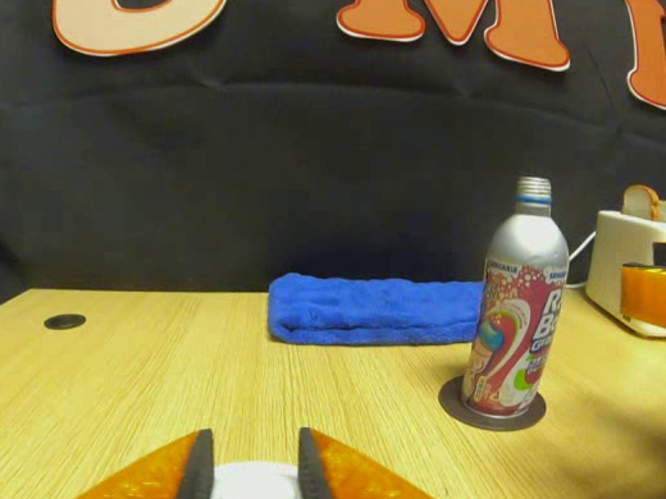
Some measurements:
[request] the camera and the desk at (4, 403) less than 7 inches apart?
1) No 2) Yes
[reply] 1
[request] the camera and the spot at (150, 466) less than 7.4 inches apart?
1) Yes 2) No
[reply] 1
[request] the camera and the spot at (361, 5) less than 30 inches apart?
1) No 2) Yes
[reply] 2
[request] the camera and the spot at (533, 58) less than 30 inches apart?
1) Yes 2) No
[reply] 1
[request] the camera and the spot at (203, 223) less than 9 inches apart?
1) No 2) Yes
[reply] 1
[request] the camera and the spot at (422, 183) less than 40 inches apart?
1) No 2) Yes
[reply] 2
